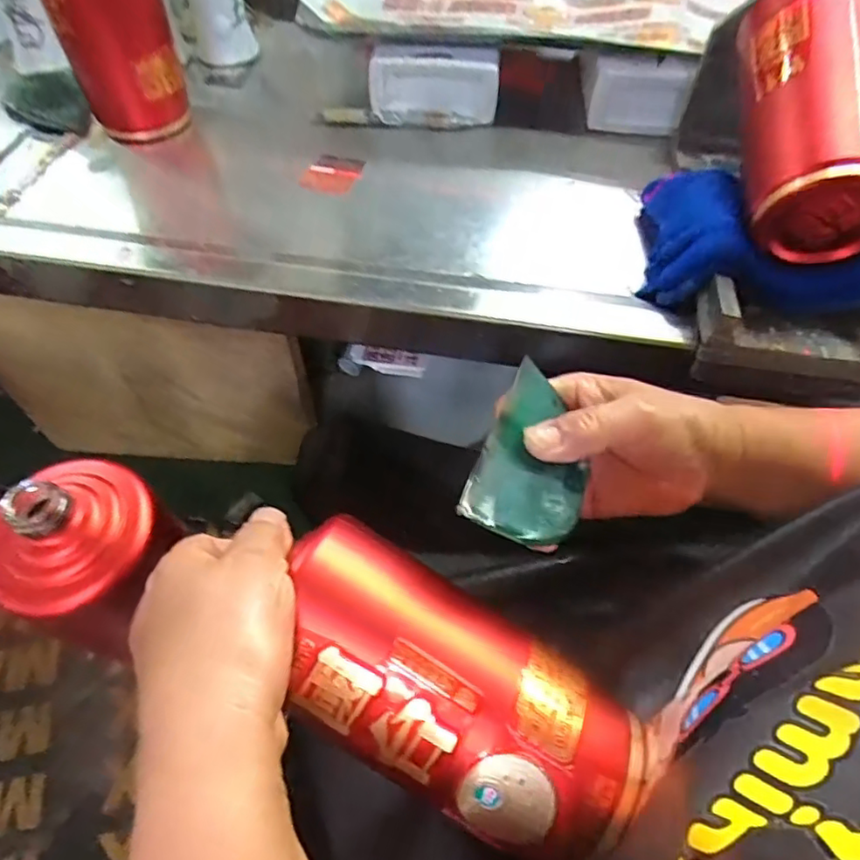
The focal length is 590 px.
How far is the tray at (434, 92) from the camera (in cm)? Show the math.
Endpoints: (367, 86), (499, 88)
Physical size ≈ 11.1 cm
Size in pixels = √((499 - 367)² + (88 - 86)²) = 132 px
Depth = focal length × physical size / size in pixels = 590 × 11.1 / 132 = 49.6 cm
